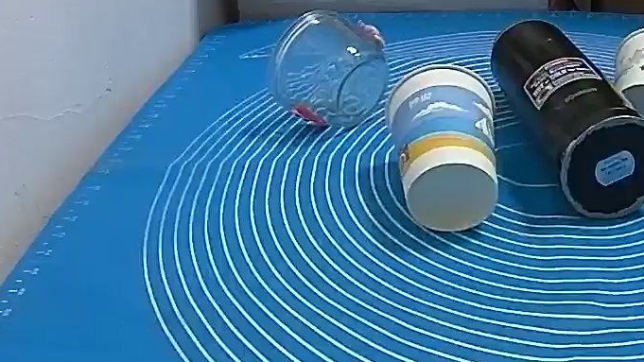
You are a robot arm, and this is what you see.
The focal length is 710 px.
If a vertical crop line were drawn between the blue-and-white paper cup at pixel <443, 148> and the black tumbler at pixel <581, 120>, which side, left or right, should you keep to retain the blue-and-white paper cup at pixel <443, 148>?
Left

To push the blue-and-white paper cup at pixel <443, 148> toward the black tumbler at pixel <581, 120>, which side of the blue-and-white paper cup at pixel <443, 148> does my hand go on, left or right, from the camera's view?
Left

